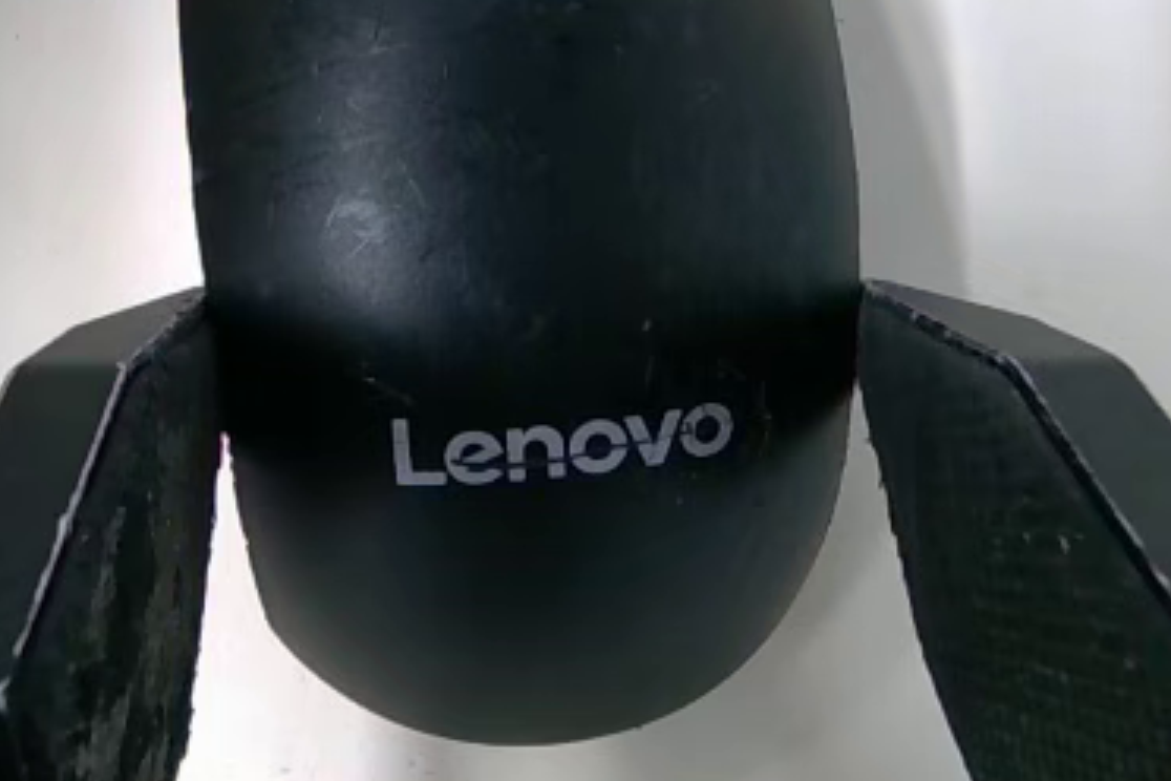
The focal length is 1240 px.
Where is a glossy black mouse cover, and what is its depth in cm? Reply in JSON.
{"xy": [520, 136], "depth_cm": 9.6}
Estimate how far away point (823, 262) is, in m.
0.10
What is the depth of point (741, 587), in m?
0.10
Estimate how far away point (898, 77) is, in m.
0.13
